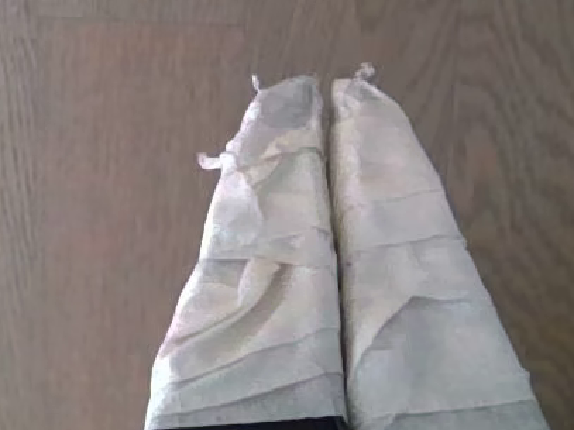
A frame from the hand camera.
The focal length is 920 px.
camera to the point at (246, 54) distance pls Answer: 56.6 cm
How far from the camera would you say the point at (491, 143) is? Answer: 57.7 cm
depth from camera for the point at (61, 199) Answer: 58.2 cm
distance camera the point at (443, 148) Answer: 57.9 cm
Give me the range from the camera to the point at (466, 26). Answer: 56.3 cm
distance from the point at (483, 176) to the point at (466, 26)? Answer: 9.5 cm
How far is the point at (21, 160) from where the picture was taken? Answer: 57.7 cm
